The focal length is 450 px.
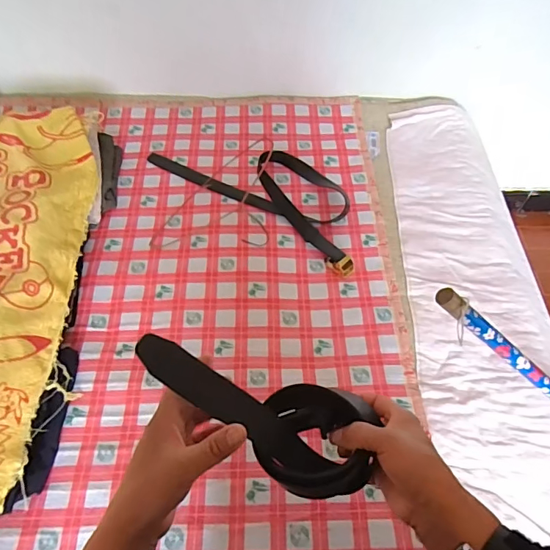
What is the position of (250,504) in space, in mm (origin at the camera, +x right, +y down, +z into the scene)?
(-39, 375, 734)

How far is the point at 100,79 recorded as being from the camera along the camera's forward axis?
4.212ft

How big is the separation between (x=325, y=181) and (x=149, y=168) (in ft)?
1.478

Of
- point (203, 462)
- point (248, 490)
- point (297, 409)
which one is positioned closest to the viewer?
point (203, 462)

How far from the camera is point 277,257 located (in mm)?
1009

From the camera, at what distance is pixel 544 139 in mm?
1666

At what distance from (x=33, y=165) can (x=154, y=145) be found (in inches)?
12.84

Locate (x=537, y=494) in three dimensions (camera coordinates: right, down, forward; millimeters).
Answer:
(436, 365, 741)

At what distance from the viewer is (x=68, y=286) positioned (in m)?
0.877

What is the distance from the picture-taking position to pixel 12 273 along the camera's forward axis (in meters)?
0.818

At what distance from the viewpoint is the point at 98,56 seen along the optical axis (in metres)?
1.260

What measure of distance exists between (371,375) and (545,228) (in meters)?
1.259

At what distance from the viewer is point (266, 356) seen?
2.895 ft

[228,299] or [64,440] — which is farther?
[228,299]

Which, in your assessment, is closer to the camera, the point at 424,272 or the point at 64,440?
the point at 64,440

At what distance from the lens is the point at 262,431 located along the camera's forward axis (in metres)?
0.406

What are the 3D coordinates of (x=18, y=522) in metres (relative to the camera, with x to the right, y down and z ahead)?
(-0.412, 0.398, 0.726)

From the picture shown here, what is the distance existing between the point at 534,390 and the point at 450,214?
1.436 feet

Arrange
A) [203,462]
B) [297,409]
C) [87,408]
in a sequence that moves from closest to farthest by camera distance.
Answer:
[203,462], [297,409], [87,408]

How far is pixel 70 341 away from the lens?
90.1 centimetres

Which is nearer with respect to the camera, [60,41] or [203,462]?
[203,462]

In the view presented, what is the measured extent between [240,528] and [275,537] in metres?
0.058

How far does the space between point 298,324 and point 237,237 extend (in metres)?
0.256
